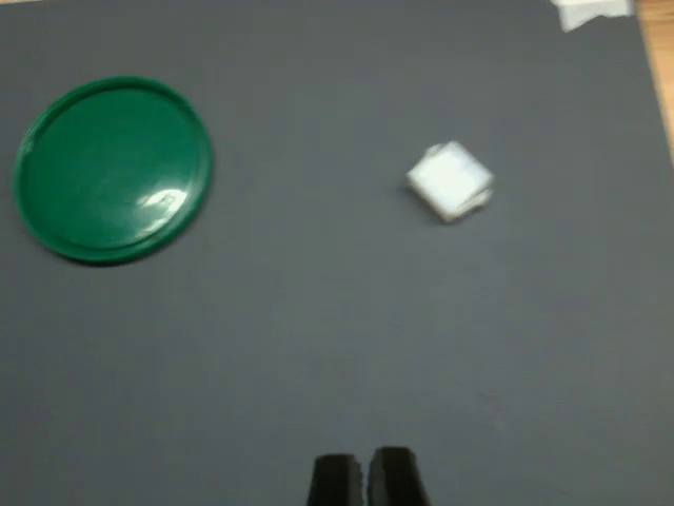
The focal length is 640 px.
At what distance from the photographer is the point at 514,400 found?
0.242 meters

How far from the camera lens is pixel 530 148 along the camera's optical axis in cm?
27.7

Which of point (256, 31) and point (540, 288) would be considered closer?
point (540, 288)

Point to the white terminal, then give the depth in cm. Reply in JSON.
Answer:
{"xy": [450, 180], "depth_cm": 26.2}

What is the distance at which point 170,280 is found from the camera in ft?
0.889

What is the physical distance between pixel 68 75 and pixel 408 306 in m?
0.200

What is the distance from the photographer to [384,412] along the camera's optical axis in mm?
245

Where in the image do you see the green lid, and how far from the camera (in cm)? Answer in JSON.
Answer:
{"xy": [114, 168], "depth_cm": 28.8}

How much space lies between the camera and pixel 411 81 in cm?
29.4

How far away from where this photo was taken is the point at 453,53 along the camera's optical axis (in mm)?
297

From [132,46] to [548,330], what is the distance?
0.234 meters

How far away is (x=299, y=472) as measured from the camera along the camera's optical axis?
0.240 meters

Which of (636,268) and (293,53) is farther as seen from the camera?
(293,53)

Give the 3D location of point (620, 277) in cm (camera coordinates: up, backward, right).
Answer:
(-0.9, -25.4, 11.1)

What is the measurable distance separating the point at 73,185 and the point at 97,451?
11.6 centimetres

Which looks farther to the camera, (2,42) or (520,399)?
(2,42)

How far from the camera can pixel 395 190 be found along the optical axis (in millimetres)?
276

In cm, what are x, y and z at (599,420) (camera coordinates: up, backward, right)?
(-6.1, -23.6, 9.6)

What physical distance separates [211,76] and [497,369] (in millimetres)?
186
